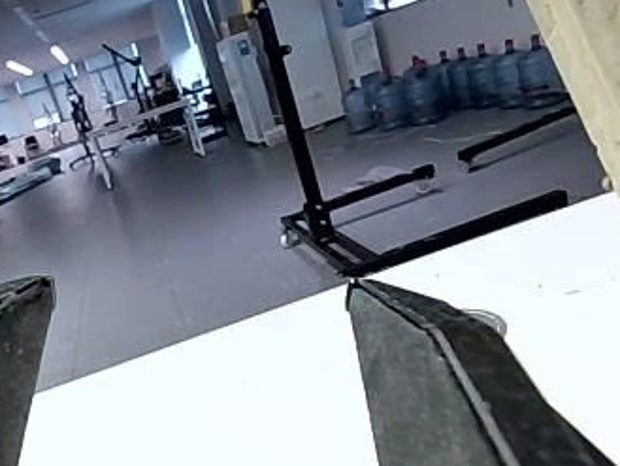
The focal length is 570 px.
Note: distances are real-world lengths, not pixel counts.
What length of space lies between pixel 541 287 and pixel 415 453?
0.39m

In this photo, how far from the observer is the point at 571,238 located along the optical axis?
0.50 meters

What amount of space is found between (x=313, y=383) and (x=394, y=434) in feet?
1.03

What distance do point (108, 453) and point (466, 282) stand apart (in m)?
0.30

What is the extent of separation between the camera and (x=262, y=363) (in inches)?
16.81

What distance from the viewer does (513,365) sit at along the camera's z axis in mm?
72

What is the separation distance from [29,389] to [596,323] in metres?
0.37

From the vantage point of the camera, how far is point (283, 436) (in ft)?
1.13

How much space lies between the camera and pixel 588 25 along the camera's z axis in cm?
10.3

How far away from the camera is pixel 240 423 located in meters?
0.36

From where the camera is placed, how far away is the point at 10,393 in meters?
0.07

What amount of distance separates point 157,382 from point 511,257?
30.1 centimetres

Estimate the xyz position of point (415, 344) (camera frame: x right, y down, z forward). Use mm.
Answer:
(13, 15, 78)

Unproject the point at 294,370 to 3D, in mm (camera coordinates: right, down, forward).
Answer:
(-11, 99, 409)

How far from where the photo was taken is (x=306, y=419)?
356mm

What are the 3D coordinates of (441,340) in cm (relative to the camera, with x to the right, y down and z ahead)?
(1.6, 1.3, 7.4)

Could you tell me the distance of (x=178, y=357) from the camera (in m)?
0.47
